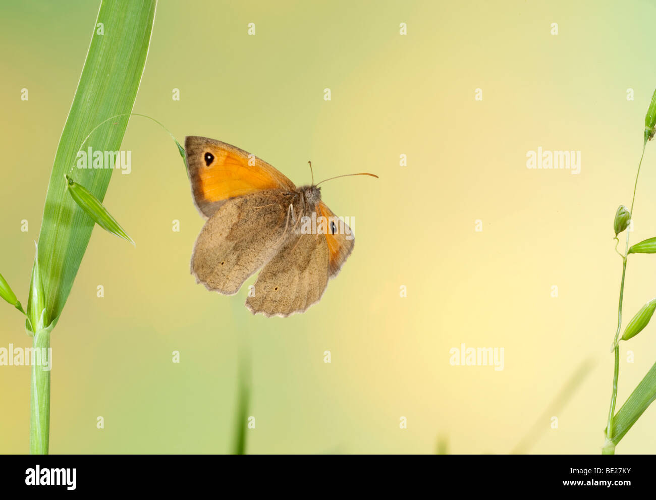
Measured side to side, is the butterfly larger than 2.7 cm?
1. No
2. Yes

2.

What's the camera depth reading for the butterfly?
1. 11.2 cm
2. 17.5 cm

1.

What's the camera's distance to the green seed pod near (95, 209)?
1. 19.3 cm
2. 8.9 cm

2.

